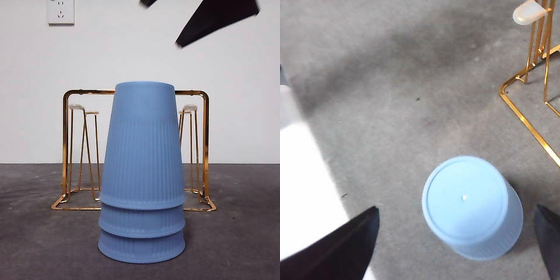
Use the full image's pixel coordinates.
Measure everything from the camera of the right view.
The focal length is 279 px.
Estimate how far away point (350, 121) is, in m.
0.395
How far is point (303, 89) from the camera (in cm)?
43.0
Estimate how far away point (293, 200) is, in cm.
36.9
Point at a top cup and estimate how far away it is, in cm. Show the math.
Pixel: (472, 204)
Edges: (442, 239), (503, 177)
Size in pixels = sqrt((503 - 442)^2 + (239 - 177)^2) = 87 px
True size: about 5.5 cm
Distance = focal length * true size / size in pixels = 279 * 5.5 / 87 = 17.6 cm
